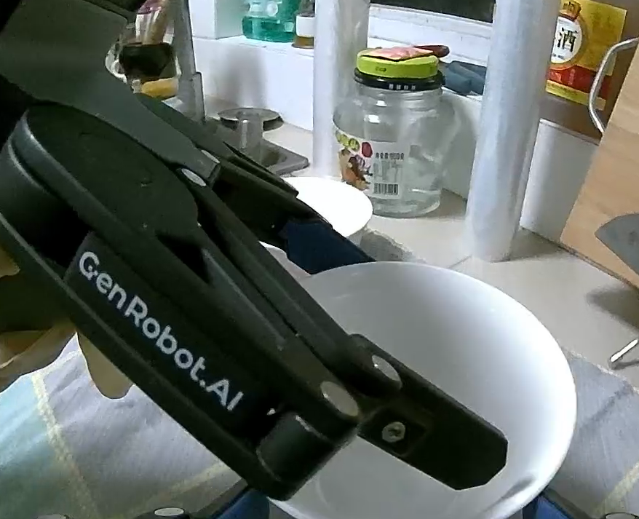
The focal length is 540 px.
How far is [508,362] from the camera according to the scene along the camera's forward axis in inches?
6.38

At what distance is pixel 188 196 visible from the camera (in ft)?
0.347

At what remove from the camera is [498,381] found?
6.35 inches

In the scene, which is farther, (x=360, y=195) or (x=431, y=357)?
(x=360, y=195)

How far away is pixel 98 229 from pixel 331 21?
490mm

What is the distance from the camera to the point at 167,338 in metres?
0.073

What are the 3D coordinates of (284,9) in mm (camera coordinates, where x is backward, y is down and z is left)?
(-733, -367, 60)

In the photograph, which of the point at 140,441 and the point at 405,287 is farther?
the point at 140,441

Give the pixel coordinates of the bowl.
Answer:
(489, 328)

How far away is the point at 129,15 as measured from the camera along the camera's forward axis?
156 millimetres

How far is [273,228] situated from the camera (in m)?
0.193

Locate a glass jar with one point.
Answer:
(394,146)

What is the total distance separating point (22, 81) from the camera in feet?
0.317

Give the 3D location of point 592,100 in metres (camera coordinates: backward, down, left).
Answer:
(-0.342, -0.122, -0.188)

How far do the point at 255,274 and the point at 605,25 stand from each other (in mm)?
404

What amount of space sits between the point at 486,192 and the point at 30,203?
385 mm

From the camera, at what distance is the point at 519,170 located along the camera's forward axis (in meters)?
0.399

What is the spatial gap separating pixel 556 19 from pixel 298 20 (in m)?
0.456

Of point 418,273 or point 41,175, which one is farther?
point 418,273
